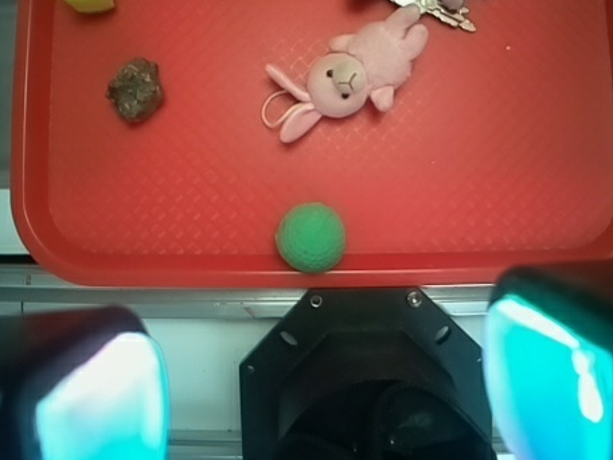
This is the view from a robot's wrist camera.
gripper aperture needed for the rock seen at (x=136, y=88)? Tell me briefly. Answer: That'd be about 1.5 inches.
Estimate depth: the rock seen at (x=136, y=88). Tell me briefly. Answer: 11.0 inches, roughly.
